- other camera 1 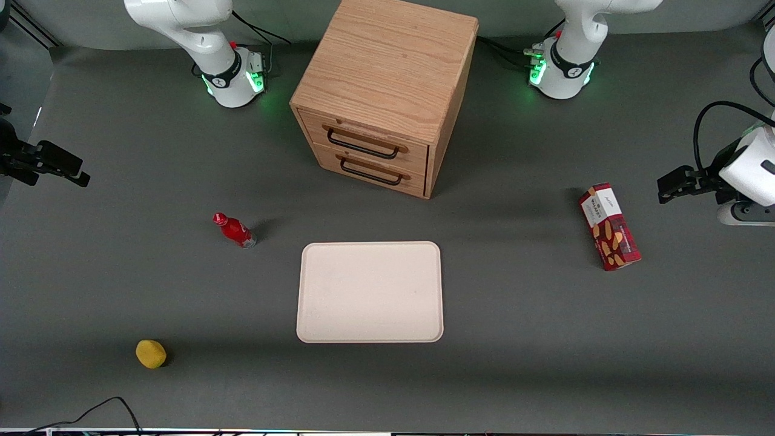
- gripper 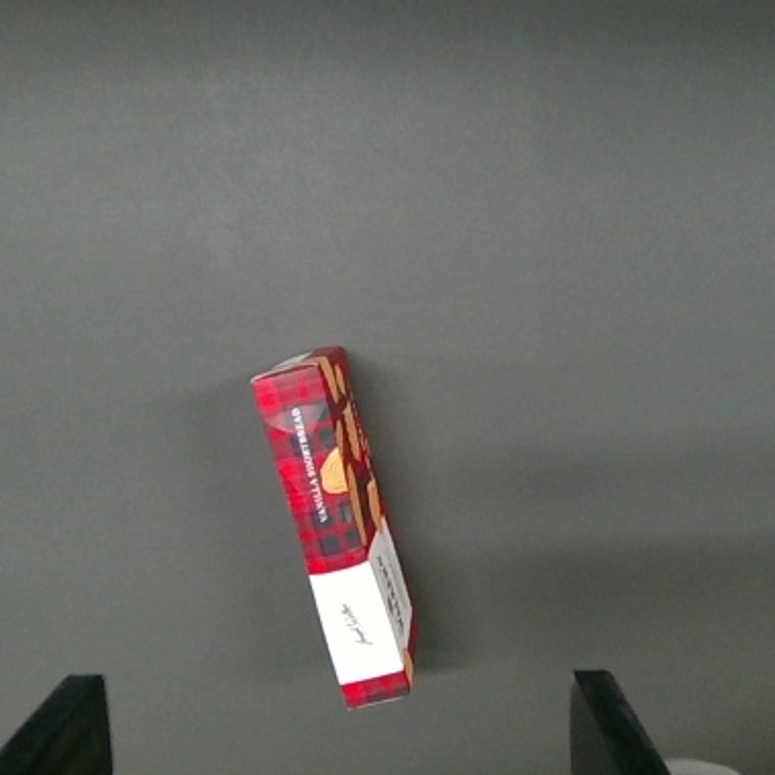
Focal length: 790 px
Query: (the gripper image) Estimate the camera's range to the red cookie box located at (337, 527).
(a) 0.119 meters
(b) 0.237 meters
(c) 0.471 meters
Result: c
